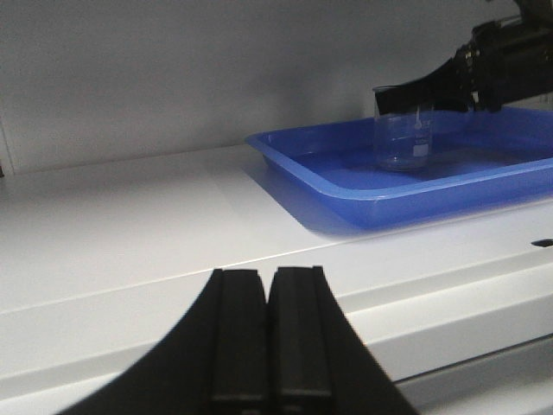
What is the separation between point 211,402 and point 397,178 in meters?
0.346

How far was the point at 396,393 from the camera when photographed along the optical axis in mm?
67

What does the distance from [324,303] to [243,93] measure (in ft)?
1.709

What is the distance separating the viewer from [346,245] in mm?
264

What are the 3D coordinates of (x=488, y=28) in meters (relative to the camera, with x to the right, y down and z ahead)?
(0.170, -0.123, 0.331)

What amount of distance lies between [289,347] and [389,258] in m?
0.179

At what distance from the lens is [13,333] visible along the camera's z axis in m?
0.204

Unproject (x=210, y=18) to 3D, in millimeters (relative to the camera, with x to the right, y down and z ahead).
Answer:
(-72, -217, 550)

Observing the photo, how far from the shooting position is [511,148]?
0.448 meters

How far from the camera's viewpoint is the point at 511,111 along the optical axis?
0.505 m

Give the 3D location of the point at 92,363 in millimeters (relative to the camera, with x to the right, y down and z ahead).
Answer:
(-73, 74, 180)

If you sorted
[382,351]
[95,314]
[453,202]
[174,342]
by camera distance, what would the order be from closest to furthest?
1. [174,342]
2. [382,351]
3. [95,314]
4. [453,202]

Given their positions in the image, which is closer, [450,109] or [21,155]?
[450,109]

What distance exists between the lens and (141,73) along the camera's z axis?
1.784 ft

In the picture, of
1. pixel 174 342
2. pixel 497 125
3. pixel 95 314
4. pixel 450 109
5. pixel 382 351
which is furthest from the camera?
pixel 497 125

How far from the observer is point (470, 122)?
0.546 m

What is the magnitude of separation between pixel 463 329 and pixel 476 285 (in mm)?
30

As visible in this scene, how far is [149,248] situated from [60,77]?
33.7 cm

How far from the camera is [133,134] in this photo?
0.562m

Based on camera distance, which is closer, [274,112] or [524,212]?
[524,212]

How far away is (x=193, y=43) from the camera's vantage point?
0.552m

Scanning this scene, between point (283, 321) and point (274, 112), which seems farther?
point (274, 112)

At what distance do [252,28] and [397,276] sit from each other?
0.439m
